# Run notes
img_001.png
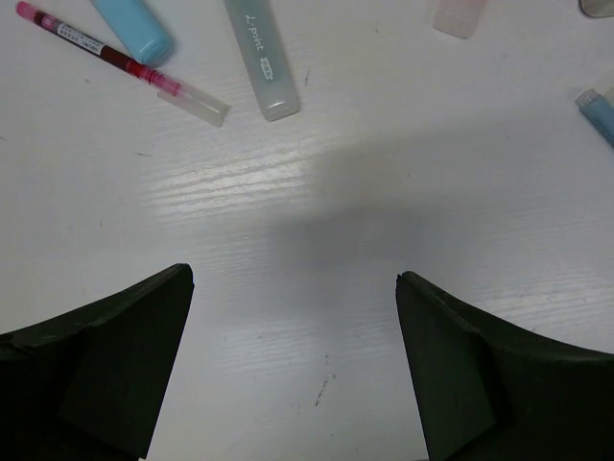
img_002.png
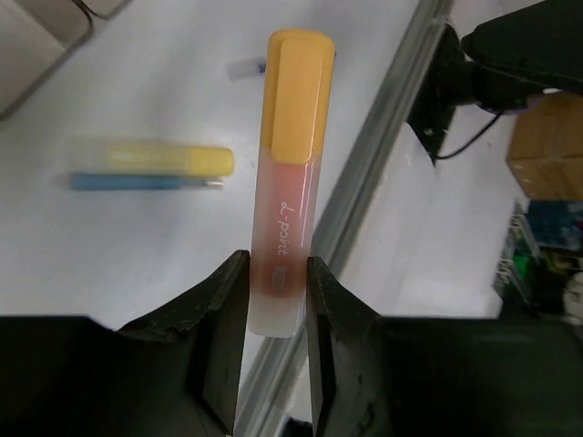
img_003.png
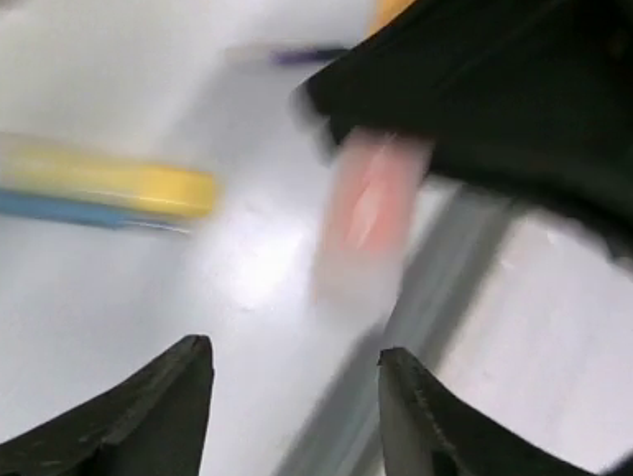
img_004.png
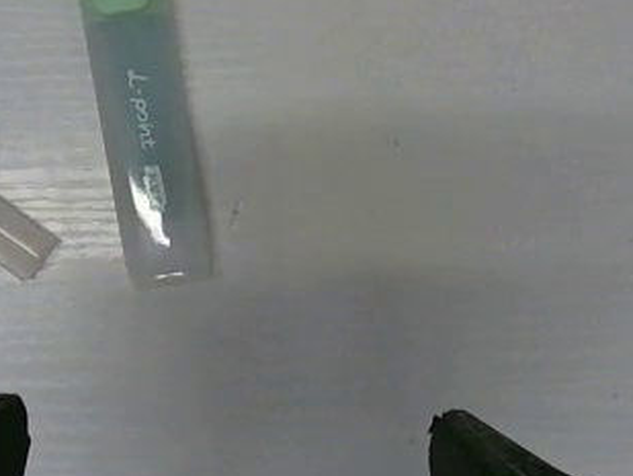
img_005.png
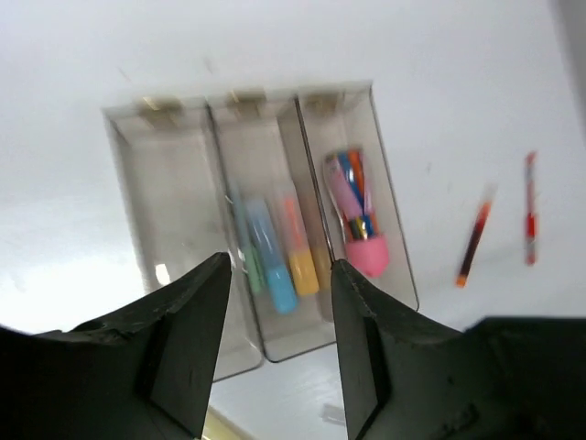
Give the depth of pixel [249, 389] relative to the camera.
about 35.1 cm
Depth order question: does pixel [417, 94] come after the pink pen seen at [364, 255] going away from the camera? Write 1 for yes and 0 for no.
1
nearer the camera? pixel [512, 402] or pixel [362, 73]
pixel [512, 402]
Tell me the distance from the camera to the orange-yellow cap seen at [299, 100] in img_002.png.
about 12.5 cm
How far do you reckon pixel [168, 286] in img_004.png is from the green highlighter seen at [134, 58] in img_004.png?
about 6.4 cm
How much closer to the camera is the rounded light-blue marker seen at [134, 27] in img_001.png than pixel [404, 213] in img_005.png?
20.2 cm
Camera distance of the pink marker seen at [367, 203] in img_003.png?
about 17.0 cm
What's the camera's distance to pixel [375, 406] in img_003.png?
about 42.0 cm
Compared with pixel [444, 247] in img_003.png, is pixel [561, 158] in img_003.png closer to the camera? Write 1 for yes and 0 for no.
1
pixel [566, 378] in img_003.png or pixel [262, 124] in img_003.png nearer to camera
pixel [262, 124] in img_003.png
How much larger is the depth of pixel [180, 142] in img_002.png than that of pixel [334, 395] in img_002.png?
about 23.0 cm
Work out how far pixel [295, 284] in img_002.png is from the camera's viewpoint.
about 14.4 cm
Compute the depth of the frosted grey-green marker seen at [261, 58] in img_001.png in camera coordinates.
about 22.8 cm
